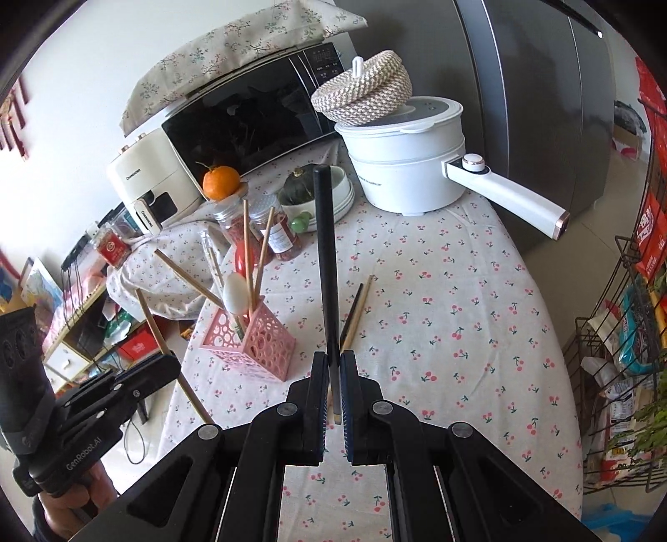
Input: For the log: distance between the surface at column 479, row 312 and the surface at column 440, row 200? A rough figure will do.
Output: About 22 centimetres, straight-line.
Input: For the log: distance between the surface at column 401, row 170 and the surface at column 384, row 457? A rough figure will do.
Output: About 39 centimetres, straight-line.
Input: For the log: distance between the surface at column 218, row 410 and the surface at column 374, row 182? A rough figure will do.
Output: About 45 centimetres, straight-line.
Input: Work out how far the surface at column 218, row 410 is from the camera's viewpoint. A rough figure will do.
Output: Close to 33 centimetres.
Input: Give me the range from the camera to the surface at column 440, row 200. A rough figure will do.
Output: I'd estimate 40 centimetres.
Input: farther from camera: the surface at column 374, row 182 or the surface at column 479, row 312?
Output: Looks like the surface at column 374, row 182.
